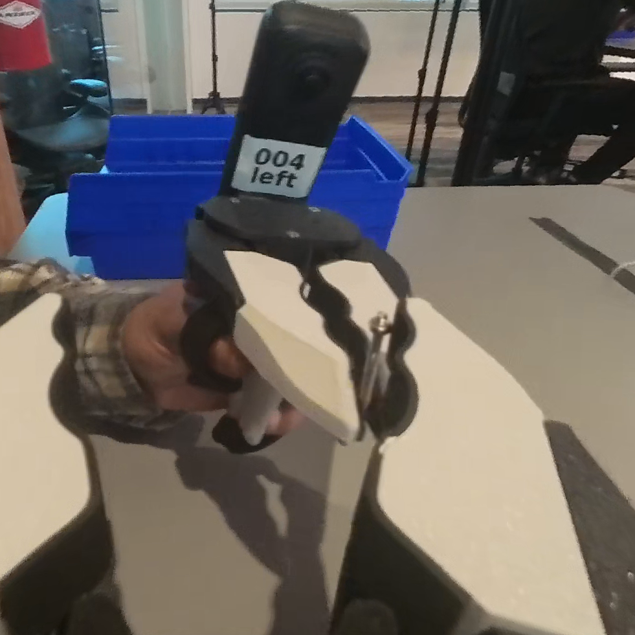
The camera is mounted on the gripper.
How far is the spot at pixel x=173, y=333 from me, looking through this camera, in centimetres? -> 23.5 cm.
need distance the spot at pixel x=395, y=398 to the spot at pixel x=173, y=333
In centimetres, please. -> 15.4 cm.
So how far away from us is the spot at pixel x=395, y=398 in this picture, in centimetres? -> 10.6 cm.
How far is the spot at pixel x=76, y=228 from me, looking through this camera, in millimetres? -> 413 mm.
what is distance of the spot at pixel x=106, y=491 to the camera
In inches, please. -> 10.5 in.
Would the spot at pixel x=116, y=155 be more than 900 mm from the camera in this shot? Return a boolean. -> False
